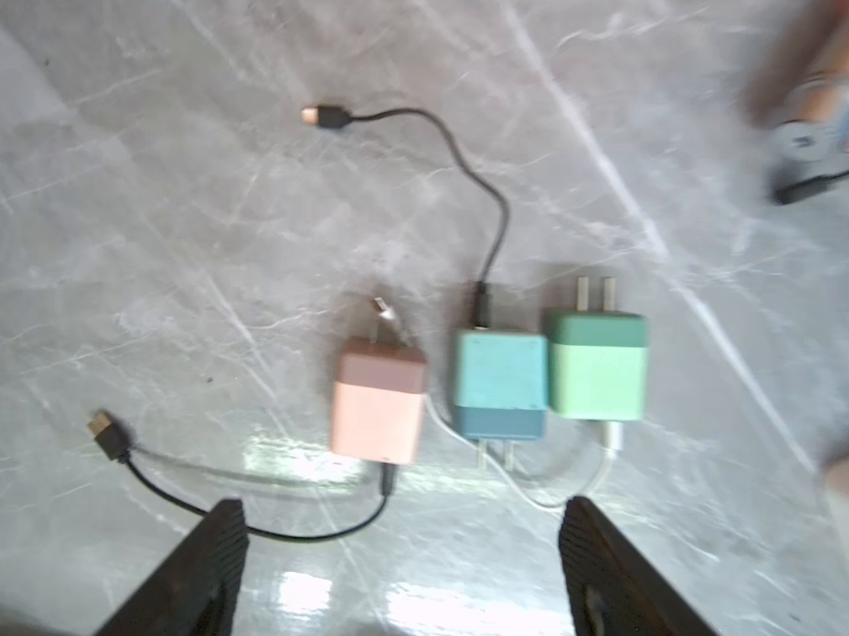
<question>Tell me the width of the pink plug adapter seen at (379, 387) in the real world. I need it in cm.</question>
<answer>4.0</answer>
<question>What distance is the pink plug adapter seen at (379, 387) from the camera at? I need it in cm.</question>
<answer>19.8</answer>
